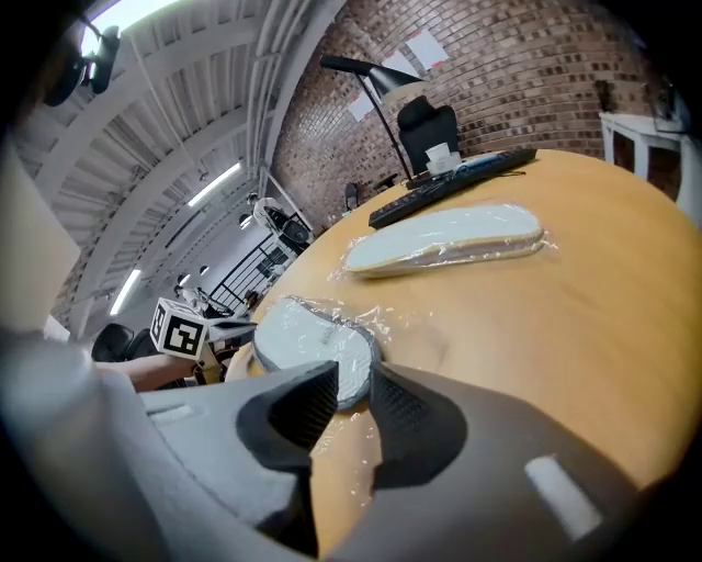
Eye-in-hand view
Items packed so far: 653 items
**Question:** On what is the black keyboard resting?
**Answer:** On the wooden table

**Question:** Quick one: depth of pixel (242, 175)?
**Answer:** I'd estimate 3691 mm.

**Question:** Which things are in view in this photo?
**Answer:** In view are a gripper, two flat pale items with clear wrapping, a wooden table, a black keyboard, a lamp, a black chair, a cube with black-and-white markers and a brick wall.

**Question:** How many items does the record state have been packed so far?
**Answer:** The record states that 653 items have been packed so far.

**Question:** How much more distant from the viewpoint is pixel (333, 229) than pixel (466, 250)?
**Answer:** 524 mm more distance.

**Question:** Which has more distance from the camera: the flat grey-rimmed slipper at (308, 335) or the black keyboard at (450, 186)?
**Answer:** The black keyboard is deeper.

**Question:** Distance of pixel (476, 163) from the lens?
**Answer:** Somewhere near 264 mm.

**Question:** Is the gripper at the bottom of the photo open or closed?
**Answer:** Partly open

